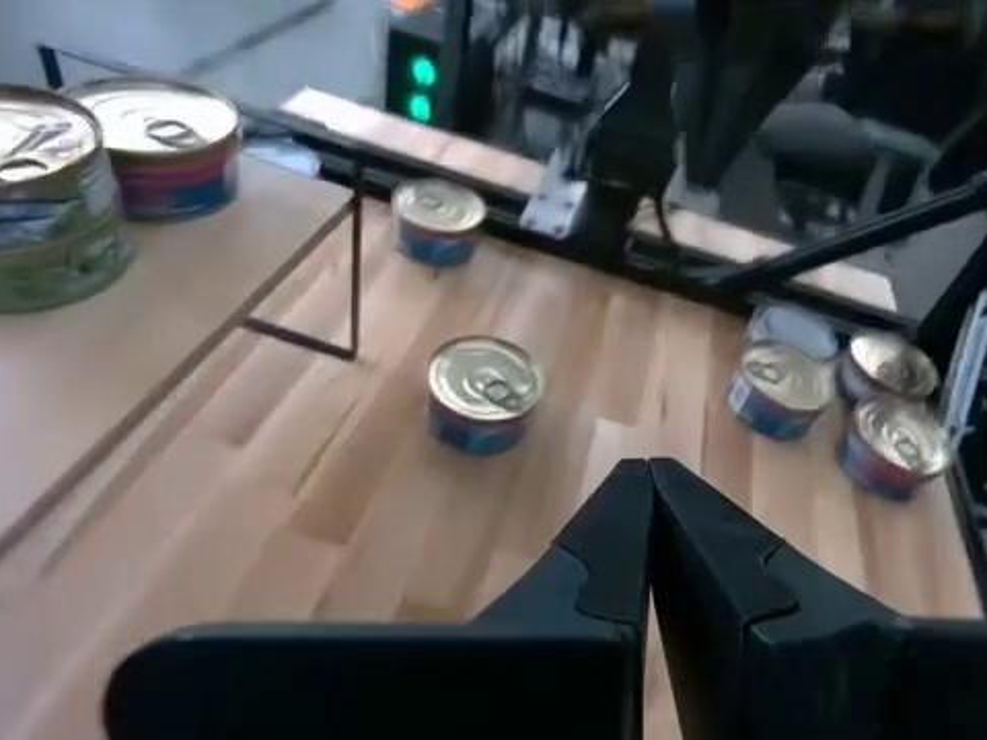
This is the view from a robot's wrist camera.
Which of the blue-labelled can at (486, 377) and the green albacore tuna can at (27, 247) is at the greater distance from the camera?
a: the green albacore tuna can
b: the blue-labelled can
b
open gripper how much for the gold-lidded can at (439, 208)?
a: 78mm
b: 117mm
a
How far is the gold-lidded can at (439, 208) located from the blue-labelled can at (486, 377)?
a: 425mm
b: 811mm
c: 223mm
d: 117mm
c
I'd like to know the width of the blue-labelled can at (486, 377).
a: 77mm
b: 129mm
a
